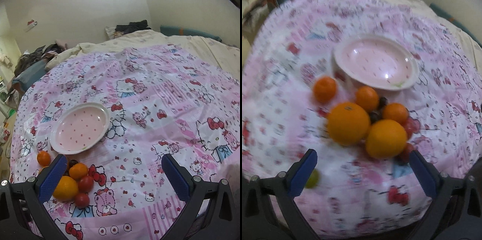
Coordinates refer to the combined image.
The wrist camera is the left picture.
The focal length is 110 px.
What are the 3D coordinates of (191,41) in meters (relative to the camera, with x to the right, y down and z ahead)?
(0.584, -0.633, 0.609)

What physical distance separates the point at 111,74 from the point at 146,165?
1.449ft

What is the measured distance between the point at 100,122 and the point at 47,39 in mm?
1575

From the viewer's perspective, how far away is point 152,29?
3.786ft

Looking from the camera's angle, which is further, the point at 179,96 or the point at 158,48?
the point at 158,48

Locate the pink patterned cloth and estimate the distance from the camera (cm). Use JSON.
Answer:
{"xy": [156, 110], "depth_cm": 31.0}

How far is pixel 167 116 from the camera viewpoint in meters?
0.29

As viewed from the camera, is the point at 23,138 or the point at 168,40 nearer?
the point at 23,138

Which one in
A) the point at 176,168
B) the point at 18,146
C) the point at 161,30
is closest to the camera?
the point at 176,168

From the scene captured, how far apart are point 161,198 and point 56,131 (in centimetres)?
34.3

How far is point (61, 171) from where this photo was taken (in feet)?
0.30

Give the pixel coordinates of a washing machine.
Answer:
(2, 92)

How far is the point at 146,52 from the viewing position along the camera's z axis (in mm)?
649

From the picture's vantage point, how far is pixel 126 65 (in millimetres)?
504

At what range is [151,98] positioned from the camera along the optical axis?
34.5cm

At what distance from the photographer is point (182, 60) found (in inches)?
20.82

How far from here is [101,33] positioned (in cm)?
126.0

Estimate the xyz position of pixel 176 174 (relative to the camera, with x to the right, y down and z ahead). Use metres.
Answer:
(0.046, 0.043, 0.075)

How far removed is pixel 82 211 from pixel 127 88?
0.41 meters
